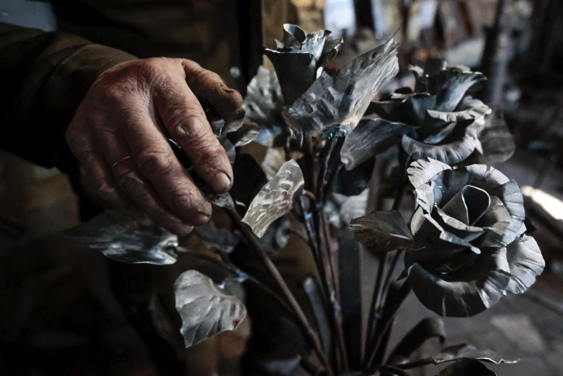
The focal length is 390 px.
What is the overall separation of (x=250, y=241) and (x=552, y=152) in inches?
60.1

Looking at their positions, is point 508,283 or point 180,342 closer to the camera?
point 508,283

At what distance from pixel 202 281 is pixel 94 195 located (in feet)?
0.70

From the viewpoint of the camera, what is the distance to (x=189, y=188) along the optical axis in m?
0.31

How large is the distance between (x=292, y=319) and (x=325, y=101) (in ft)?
1.12

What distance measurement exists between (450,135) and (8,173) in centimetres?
76

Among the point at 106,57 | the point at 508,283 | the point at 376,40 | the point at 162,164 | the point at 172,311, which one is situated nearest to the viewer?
the point at 508,283

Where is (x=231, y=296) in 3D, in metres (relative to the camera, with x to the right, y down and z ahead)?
(-0.04, 0.09, 0.34)

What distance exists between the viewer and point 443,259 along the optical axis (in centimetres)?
25

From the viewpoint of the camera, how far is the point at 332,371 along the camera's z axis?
0.40m

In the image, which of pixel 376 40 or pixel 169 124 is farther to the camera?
pixel 376 40

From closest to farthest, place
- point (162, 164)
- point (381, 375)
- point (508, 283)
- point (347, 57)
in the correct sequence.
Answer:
point (508, 283), point (162, 164), point (381, 375), point (347, 57)

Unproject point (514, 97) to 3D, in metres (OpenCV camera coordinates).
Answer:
(1.16, -0.45, 1.92)

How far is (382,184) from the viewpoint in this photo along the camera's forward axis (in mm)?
421

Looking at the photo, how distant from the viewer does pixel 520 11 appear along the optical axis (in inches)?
91.7

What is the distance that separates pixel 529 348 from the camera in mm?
518

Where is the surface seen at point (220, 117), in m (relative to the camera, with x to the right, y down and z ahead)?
(-0.05, -0.06, 0.34)

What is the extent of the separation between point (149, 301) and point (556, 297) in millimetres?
738

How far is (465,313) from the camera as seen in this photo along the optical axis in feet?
0.74

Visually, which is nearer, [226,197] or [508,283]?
[508,283]

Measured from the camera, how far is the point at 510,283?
233 millimetres

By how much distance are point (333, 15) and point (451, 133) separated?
1433 mm

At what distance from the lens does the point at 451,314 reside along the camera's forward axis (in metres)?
0.23
